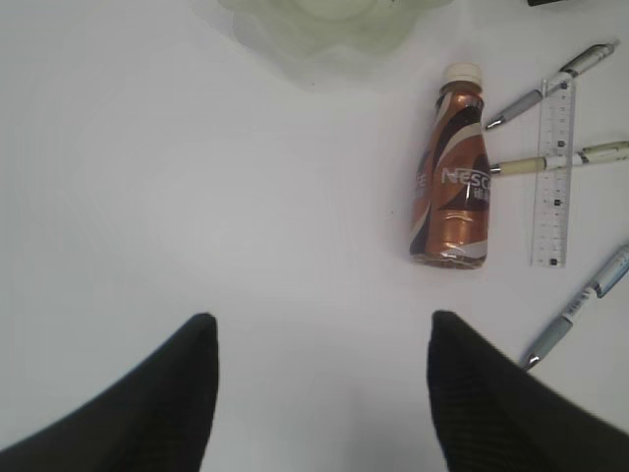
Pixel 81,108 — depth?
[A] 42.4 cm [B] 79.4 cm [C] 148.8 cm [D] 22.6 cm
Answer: A
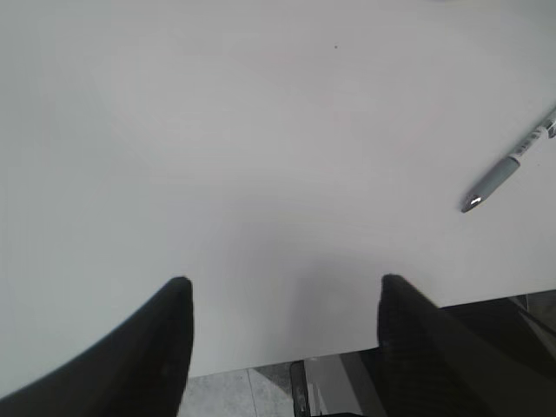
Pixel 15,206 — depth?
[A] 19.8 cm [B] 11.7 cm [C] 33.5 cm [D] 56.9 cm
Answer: C
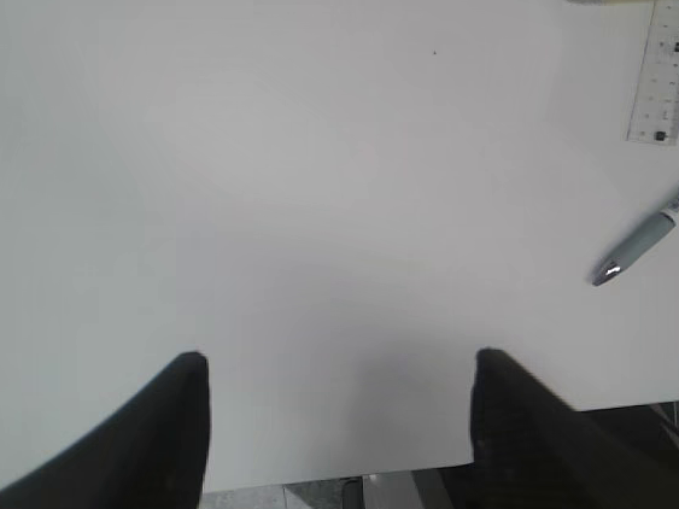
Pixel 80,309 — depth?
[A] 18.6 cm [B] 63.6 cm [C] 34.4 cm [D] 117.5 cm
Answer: C
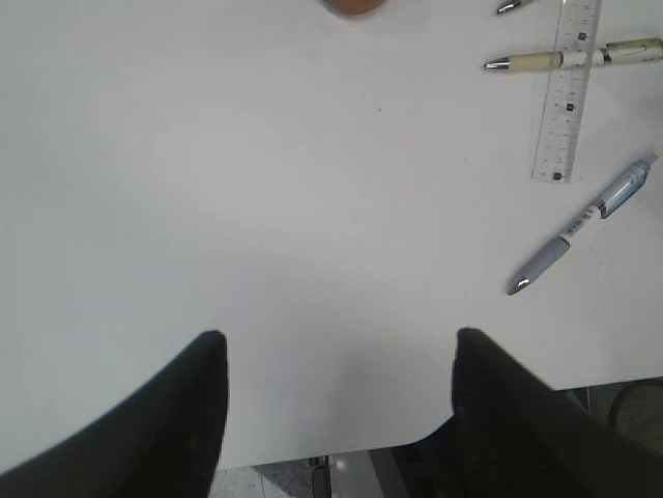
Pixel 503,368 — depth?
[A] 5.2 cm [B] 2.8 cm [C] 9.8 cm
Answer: C
